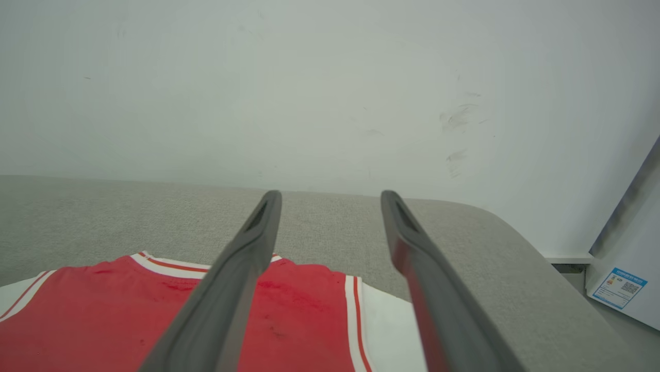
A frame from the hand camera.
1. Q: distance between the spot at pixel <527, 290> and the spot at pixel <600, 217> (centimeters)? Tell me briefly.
Just about 72.9 centimetres.
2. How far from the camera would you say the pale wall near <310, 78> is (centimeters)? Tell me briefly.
About 53.7 centimetres.
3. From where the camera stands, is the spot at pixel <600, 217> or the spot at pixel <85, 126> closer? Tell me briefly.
The spot at pixel <85, 126> is closest.
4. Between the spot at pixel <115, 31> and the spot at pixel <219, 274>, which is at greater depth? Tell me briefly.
My answer is the spot at pixel <115, 31>.
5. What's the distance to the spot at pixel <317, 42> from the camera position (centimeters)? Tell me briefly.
50.7 centimetres, roughly.
